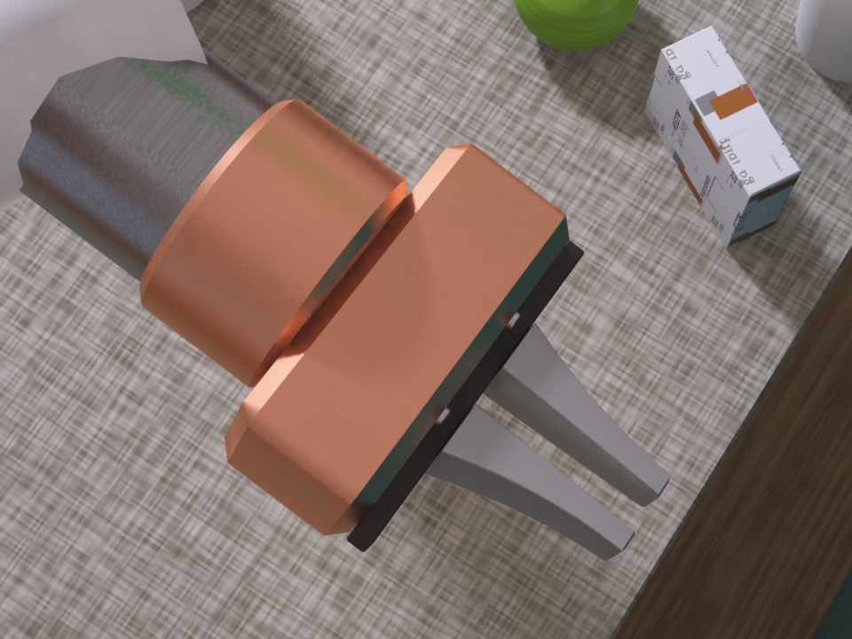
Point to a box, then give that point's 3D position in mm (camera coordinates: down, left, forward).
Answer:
(720, 137), at (-84, -135, 830)

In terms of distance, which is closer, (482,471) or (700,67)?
(482,471)

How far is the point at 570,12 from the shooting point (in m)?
0.88

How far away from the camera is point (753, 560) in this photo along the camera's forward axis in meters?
1.52

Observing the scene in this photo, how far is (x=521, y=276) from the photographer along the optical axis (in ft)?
1.57

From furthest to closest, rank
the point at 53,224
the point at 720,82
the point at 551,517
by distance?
the point at 53,224 > the point at 720,82 > the point at 551,517

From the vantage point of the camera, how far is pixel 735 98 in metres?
0.84

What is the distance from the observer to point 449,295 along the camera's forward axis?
1.549ft

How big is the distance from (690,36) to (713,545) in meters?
0.76

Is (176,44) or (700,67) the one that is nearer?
(176,44)

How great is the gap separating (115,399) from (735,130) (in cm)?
31.9

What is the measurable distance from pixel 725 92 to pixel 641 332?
4.85 inches

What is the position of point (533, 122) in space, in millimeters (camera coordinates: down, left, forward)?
(-99, -54, 911)

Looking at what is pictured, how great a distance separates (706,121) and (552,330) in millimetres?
126

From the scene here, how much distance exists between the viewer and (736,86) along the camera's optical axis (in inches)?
32.99

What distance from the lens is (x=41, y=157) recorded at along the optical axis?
0.46 meters

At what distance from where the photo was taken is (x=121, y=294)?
2.903 ft

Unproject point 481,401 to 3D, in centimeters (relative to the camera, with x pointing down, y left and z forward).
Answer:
(3.9, -2.7, 86.8)
